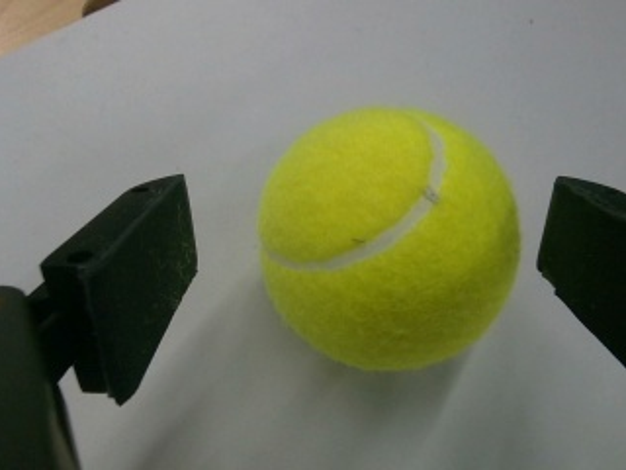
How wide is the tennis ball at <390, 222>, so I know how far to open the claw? 5.9 centimetres
